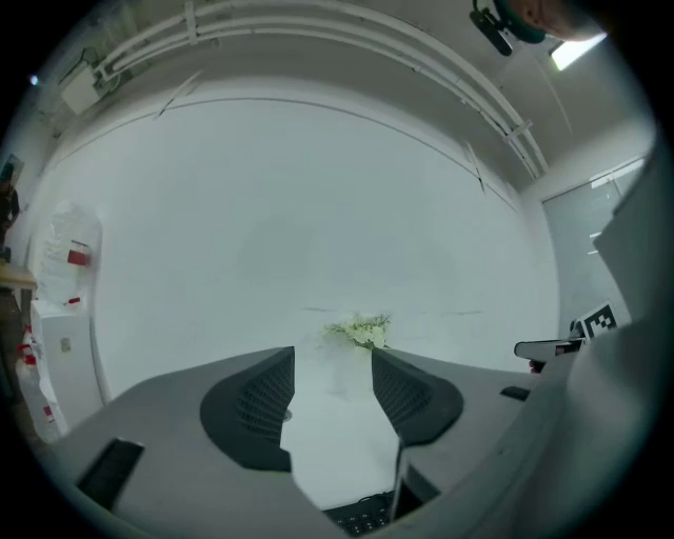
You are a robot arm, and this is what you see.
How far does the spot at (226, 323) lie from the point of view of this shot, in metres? 0.445 metres
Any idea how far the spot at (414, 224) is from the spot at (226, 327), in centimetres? 86.5 centimetres
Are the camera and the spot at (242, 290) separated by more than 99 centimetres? Nope
